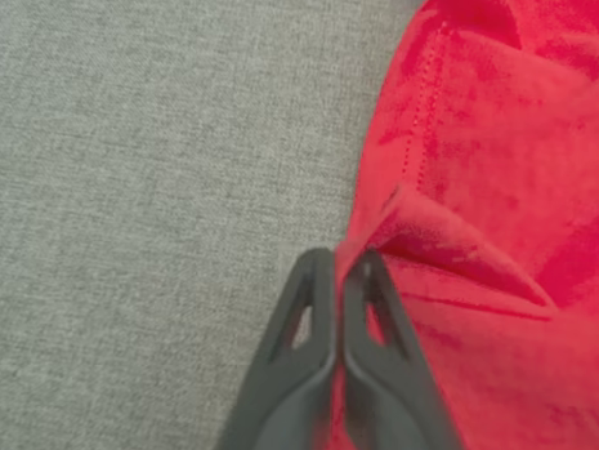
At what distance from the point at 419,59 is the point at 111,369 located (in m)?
0.12

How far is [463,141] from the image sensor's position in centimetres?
17.0

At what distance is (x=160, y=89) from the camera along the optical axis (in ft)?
0.60

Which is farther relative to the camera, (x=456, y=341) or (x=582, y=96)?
(x=582, y=96)

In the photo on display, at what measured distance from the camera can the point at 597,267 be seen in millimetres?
158

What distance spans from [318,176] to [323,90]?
0.098ft

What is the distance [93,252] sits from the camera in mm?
158

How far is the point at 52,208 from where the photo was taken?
0.538 ft

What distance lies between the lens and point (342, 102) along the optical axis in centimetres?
18.3

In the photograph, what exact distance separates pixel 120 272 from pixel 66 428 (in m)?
0.04

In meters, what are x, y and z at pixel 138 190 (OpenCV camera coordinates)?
(-0.042, -0.009, 0.167)

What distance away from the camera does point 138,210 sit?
0.16m

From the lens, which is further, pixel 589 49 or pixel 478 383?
pixel 589 49

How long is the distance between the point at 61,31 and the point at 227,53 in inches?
2.04

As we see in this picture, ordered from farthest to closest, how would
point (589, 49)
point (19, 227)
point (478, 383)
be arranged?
point (589, 49)
point (19, 227)
point (478, 383)

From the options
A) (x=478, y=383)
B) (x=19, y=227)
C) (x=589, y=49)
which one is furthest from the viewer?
(x=589, y=49)

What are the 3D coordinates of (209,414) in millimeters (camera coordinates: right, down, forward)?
(-20, 42, 140)

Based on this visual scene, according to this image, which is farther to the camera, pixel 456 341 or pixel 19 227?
pixel 19 227

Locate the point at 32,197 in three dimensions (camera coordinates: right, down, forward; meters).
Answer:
(-0.069, -0.007, 0.166)

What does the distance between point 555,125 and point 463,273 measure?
0.05 meters

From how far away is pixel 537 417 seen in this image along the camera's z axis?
0.13 m

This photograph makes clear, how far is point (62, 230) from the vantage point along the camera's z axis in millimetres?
161

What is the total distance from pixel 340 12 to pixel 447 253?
3.87 inches
